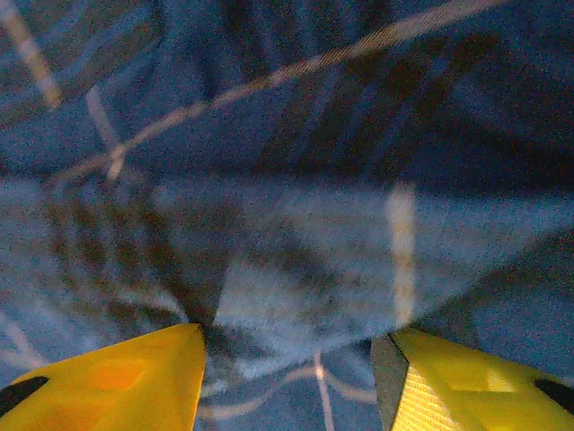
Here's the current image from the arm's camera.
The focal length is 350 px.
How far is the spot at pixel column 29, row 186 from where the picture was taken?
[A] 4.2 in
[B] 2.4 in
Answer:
A
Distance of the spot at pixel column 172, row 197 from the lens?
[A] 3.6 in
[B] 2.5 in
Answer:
A
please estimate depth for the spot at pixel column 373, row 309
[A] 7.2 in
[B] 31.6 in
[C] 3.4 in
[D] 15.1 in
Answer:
C
